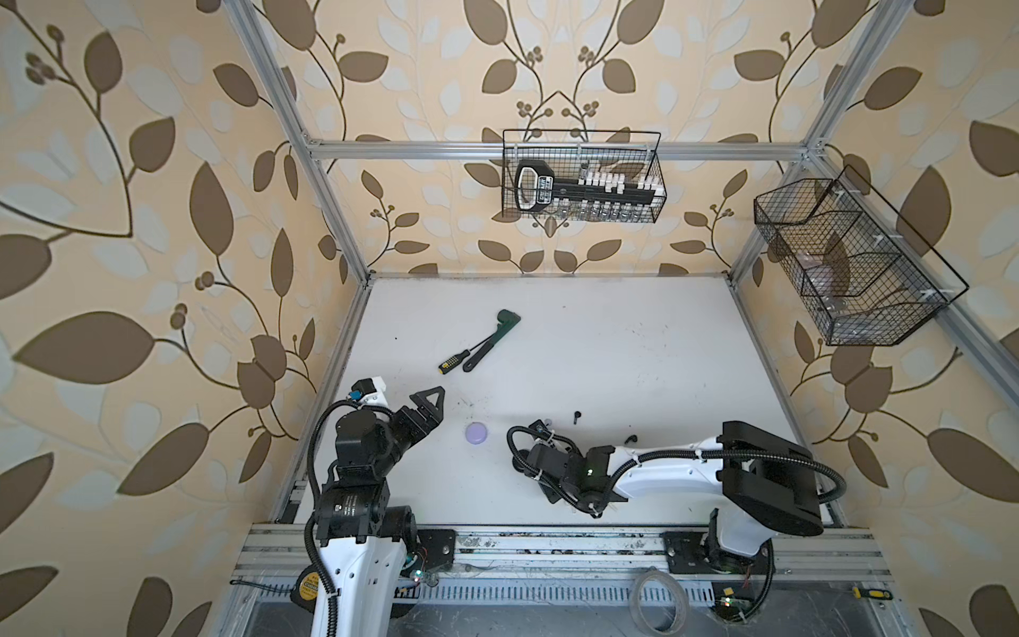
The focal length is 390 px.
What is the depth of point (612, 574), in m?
0.734
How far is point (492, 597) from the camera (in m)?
0.712
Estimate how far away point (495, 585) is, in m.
0.720
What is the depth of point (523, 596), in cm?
71.2
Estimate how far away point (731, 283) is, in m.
1.232
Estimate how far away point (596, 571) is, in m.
0.740
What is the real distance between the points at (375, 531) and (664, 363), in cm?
78.8
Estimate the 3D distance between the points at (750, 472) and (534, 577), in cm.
44.9
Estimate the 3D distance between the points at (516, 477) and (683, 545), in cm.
35.0
